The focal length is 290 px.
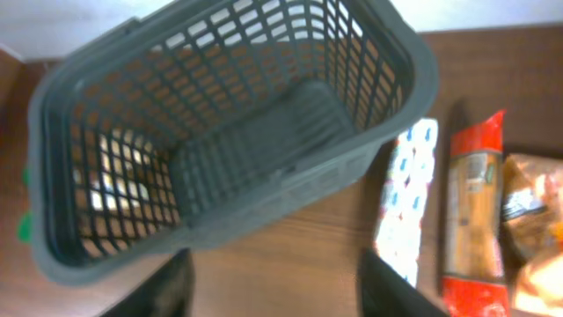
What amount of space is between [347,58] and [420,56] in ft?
0.54

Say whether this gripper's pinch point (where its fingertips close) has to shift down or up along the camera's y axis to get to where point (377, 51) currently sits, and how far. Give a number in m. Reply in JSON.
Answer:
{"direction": "up", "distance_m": 0.151}

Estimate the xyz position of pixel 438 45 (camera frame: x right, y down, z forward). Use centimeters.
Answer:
(31.8, -22.3, 56.4)

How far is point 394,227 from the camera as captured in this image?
0.41m

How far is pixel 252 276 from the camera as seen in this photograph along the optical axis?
49.7cm

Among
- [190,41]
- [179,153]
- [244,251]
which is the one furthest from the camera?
[179,153]

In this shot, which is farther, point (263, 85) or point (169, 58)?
point (263, 85)

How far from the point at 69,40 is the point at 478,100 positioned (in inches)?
39.25

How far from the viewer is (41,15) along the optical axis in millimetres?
698

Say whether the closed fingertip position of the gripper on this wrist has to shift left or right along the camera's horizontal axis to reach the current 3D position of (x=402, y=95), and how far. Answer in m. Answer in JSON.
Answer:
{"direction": "right", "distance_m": 0.118}

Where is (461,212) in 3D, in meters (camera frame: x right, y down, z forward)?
(0.269, 0.081, 0.418)

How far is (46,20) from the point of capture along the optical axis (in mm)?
713

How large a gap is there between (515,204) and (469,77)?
246 mm

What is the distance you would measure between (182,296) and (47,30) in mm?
965

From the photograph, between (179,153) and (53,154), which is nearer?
(53,154)

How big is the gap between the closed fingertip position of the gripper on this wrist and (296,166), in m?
0.17

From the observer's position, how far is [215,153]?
57.2cm

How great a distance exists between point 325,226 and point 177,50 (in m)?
0.37

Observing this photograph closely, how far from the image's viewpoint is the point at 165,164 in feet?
1.89

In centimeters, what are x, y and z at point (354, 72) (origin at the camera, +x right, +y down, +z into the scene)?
(11.5, -12.8, 43.1)

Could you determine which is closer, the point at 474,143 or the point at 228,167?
the point at 474,143

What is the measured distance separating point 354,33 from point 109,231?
1.298ft

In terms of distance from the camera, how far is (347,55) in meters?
0.40

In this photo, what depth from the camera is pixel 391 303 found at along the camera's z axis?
0.07 meters

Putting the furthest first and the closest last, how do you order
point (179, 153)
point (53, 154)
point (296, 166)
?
point (179, 153), point (53, 154), point (296, 166)

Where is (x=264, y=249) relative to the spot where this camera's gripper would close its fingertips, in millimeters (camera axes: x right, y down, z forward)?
(-26, 129, 413)

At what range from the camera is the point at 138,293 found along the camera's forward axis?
0.07 meters
